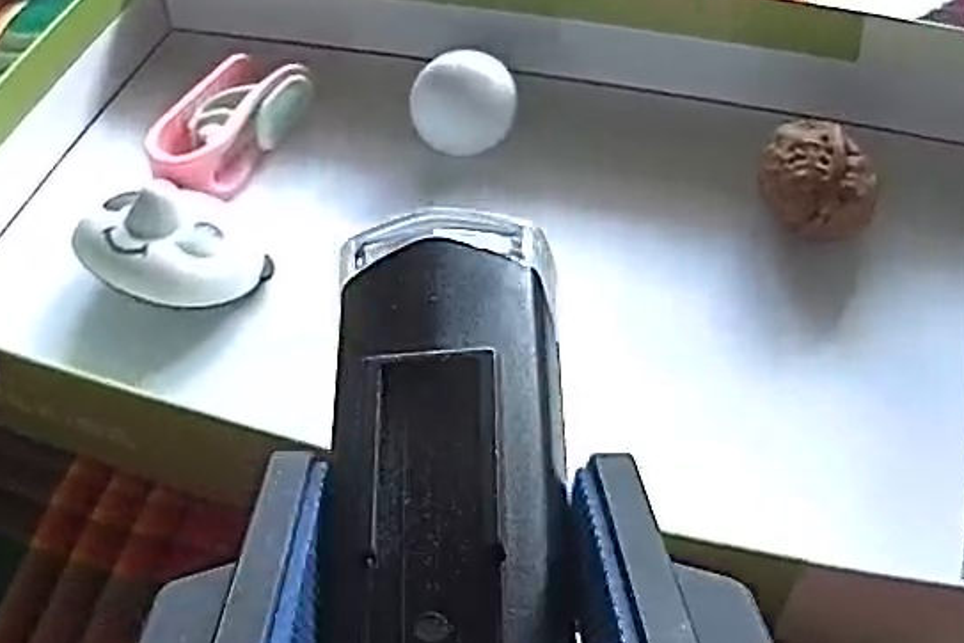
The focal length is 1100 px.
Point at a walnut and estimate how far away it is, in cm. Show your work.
Location: (817, 178)
Edges: (818, 119), (818, 238)
Size in the image = 238 - 119 = 119 px
Physical size ≈ 2.6 cm
Distance = focal length × physical size / size in the image = 1100 × 2.6 / 119 = 24.0 cm
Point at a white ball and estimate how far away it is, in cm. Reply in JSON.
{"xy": [462, 105], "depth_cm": 26.1}
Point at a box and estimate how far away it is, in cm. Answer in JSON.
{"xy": [826, 418], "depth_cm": 20.9}
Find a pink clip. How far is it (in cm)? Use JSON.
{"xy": [205, 146], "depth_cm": 26.7}
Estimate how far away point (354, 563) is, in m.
0.106
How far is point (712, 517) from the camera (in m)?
0.197
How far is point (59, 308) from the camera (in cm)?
24.9
